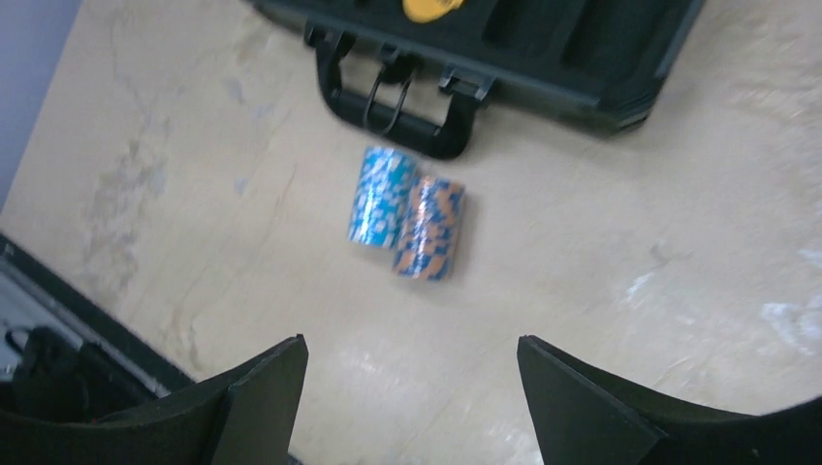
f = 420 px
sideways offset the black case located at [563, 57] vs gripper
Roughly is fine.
4 inches to the right
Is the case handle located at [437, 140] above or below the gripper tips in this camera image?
Above
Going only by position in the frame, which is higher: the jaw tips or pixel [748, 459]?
The jaw tips
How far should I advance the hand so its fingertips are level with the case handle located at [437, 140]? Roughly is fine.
About 7 inches
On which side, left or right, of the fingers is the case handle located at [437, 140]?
Right
